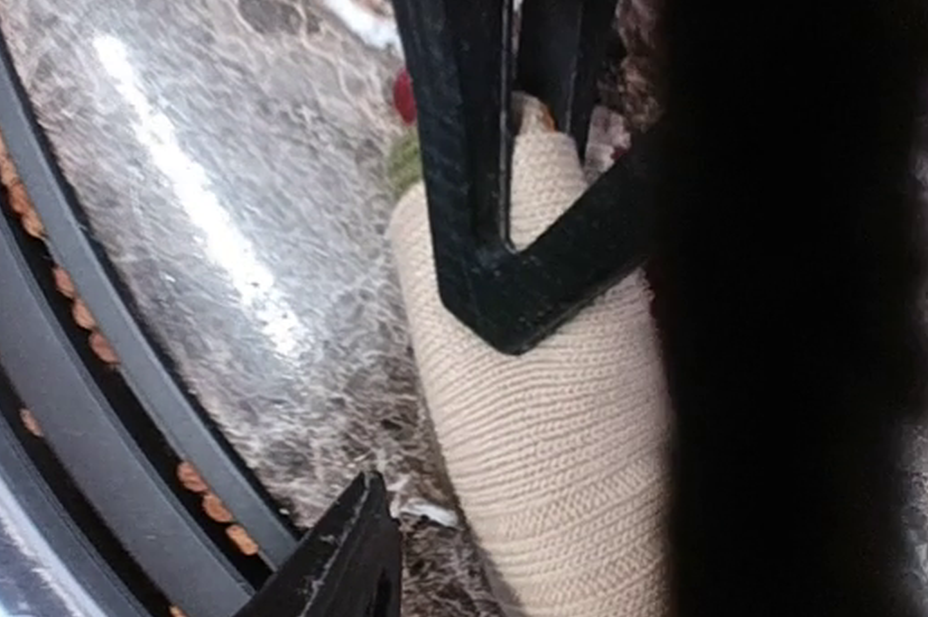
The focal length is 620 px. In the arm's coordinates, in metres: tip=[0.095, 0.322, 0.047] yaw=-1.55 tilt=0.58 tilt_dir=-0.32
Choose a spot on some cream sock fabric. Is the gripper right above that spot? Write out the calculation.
Cream sock fabric: pixel (551, 433)
Going straight down, the gripper lands at: (547, 483)
Gap right in the picture ~ 0.001 m
Gap up in the picture ~ 0.007 m
Picture right, in the arm's axes = (cos(yaw), sin(yaw)) = (cos(-1.55), sin(-1.55)) = (0.021, -1.000)
Picture up, in the arm's axes = (-sin(yaw), cos(yaw)) = (1.000, 0.021)
Move = gap right * picture right + gap up * picture up = 0.001 * (0.021, -1.000) + 0.007 * (1.000, 0.021) = (0.007, -0.001) m
Goal = tip + move = (0.095, 0.322) + (0.007, -0.001) = (0.102, 0.321) m
Length of the move = sqrt(0.007**2 + (-0.001)**2) = 0.007 m
Lined up (within 0.02 m)? 0.007 < 0.02, so yes
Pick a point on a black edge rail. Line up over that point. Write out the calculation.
Black edge rail: pixel (46, 352)
Going straight down, the gripper lands at: (547, 483)
Gap right in the picture ~ -0.102 m
Gap up in the picture ~ 0.011 m
Picture right, in the arm's axes = (cos(yaw), sin(yaw)) = (cos(-1.55), sin(-1.55)) = (0.021, -1.000)
Picture up, in the arm's axes = (-sin(yaw), cos(yaw)) = (1.000, 0.021)
Move = gap right * picture right + gap up * picture up = -0.102 * (0.021, -1.000) + 0.011 * (1.000, 0.021) = (0.009, 0.102) m
Goal = tip + move = (0.095, 0.322) + (0.009, 0.102) = (0.104, 0.424) m
Length of the move = sqrt(0.009**2 + 0.102**2) = 0.102 m
Lined up before moving (within 0.02 m)? 0.102 >= 0.02, so no
